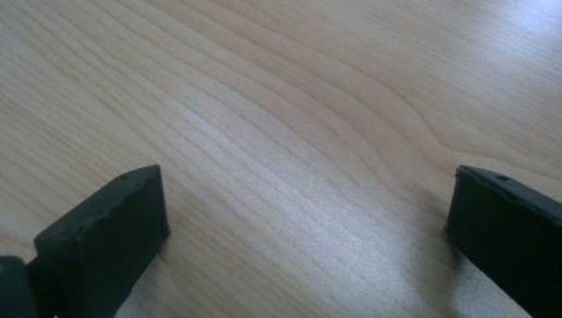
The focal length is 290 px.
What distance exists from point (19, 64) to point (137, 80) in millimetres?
57

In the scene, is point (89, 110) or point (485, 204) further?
point (89, 110)

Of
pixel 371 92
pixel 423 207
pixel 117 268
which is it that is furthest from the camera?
pixel 371 92

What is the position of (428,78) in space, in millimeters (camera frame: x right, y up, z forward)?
(65, 35, 125)

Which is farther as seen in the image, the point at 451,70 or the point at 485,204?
the point at 451,70

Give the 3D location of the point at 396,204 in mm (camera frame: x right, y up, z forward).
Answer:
(41, -16, 101)

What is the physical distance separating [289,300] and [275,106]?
7.2 cm

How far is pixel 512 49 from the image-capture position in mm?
132

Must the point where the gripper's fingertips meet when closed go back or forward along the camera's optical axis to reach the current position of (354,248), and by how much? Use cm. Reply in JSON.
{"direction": "back", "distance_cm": 1.8}

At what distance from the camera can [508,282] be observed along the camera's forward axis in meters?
0.067

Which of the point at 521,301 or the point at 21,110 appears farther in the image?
the point at 21,110

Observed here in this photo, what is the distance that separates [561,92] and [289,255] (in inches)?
5.26

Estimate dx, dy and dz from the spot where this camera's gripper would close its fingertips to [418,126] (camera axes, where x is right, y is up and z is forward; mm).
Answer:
(46, 19, 2)

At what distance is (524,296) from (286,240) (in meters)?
0.061

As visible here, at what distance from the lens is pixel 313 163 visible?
10.8 centimetres

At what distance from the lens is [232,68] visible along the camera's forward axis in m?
0.128

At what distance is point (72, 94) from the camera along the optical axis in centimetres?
12.2

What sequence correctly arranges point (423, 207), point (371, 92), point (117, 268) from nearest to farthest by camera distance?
1. point (117, 268)
2. point (423, 207)
3. point (371, 92)

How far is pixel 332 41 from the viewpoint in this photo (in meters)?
0.135

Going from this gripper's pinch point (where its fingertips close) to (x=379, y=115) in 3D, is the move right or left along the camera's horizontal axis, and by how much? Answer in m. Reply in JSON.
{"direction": "right", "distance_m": 0.031}

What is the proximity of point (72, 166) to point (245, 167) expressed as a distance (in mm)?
66

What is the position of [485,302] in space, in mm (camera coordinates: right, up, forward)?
(63, -44, 87)

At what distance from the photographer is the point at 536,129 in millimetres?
114

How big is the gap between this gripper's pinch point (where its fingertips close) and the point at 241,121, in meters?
0.033

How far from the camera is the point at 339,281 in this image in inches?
3.54

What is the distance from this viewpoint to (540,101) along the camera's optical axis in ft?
0.393

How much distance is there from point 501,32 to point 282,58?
0.350ft
